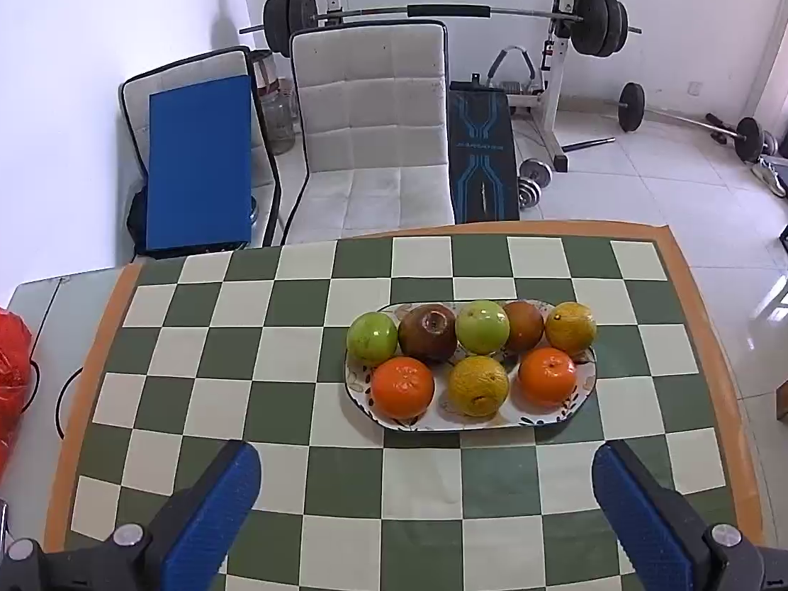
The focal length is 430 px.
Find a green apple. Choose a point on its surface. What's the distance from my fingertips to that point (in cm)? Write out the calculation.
Where the fingertips would meet: pixel (424, 430), depth ≈ 13.1 cm
Green apple: pixel (482, 322), depth ≈ 41.6 cm
Ahead = object depth − fingertip depth = 41.6 − 13.1 = 28.5 cm
Right of the fingertips ≈ 5.5 cm
Down from the fingertips ≈ -3.0 cm
Distance = √(ahead² + right² + down²) = √(28.5² + 5.5² + (-3.0)²) = 29.2 cm
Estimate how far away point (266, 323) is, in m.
0.523
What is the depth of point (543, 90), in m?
1.939
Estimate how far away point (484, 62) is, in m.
1.910
